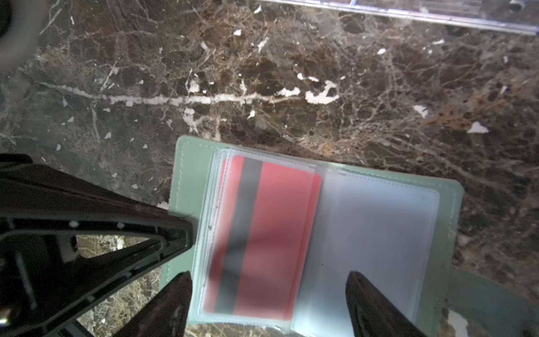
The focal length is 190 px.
Edge to edge, the red credit card at (x=270, y=193) spans 2.2 in.
